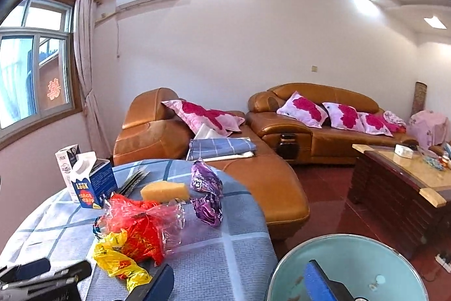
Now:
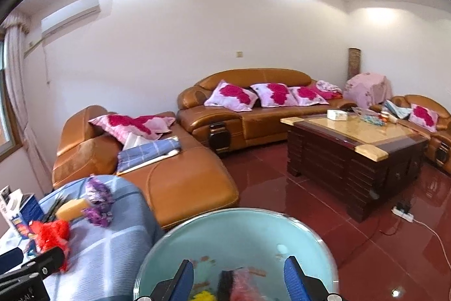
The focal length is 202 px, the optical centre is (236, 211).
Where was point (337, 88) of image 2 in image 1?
[402, 121]
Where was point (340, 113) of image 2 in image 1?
[407, 150]
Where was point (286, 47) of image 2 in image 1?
[358, 70]
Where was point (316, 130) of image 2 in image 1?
[385, 163]
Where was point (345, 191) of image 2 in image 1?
[400, 230]
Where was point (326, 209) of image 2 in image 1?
hidden
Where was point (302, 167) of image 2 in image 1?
[363, 196]
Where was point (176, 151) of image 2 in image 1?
[251, 154]
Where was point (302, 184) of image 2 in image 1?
[359, 213]
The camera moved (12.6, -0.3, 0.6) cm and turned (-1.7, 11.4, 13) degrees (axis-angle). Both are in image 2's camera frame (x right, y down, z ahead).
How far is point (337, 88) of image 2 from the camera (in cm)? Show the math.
In image 1: (402, 121)
Lens distortion: too large to triangulate
Depth by eye ≈ 218.1 cm
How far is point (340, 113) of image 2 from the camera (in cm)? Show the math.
In image 1: (407, 150)
Lens distortion: too large to triangulate
Depth by eye ≈ 123.5 cm
